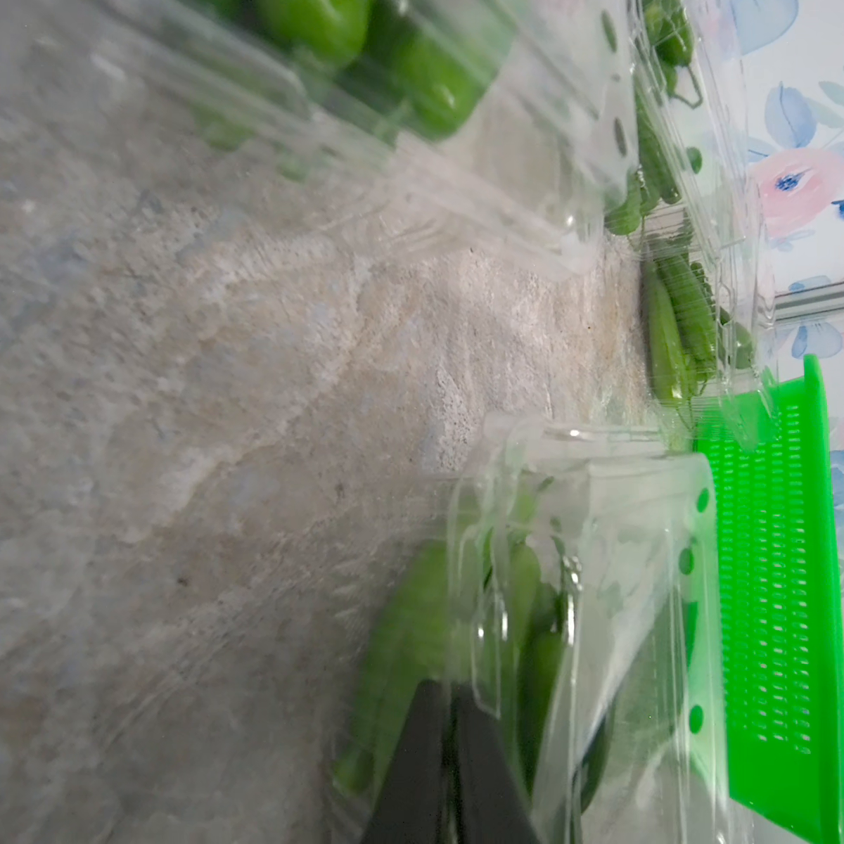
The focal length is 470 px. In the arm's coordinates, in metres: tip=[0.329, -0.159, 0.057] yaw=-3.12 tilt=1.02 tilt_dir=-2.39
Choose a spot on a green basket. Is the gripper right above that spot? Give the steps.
Green basket: pixel (776, 514)
Where the gripper would land: (320, 653)
Error right in the image ≈ 0.373 m
Error up in the image ≈ 0.026 m
Image right, in the arm's axes = (cos(yaw), sin(yaw)) = (cos(-3.12), sin(-3.12)) = (-1.000, -0.022)
Image up, in the arm's axes = (-sin(yaw), cos(yaw)) = (0.022, -1.000)
Move = error right × image right + error up × image up = 0.373 × (-1.000, -0.022) + 0.026 × (0.022, -1.000) = (-0.372, -0.034) m
Target = tip + move = (0.329, -0.159) + (-0.372, -0.034) = (-0.043, -0.193) m
Distance to move = √((-0.372)² + (-0.034)²) = 0.374 m
Lined up (within 0.02 m)? 0.374 ≥ 0.02, so no
